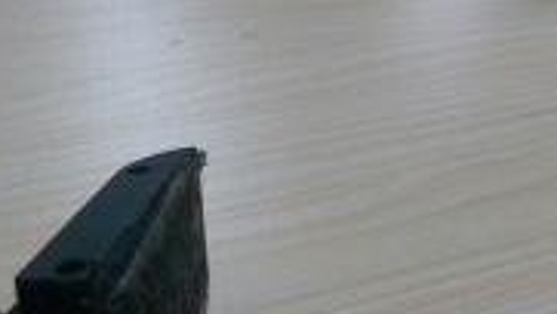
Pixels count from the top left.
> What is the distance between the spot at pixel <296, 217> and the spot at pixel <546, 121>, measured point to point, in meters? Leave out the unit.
0.110
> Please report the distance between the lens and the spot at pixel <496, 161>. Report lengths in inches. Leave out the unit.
8.8
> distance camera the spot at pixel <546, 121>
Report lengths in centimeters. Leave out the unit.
24.4
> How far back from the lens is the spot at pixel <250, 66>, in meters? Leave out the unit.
0.285
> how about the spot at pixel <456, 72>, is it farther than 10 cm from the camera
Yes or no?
yes
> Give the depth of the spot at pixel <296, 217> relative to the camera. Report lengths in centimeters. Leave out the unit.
20.3
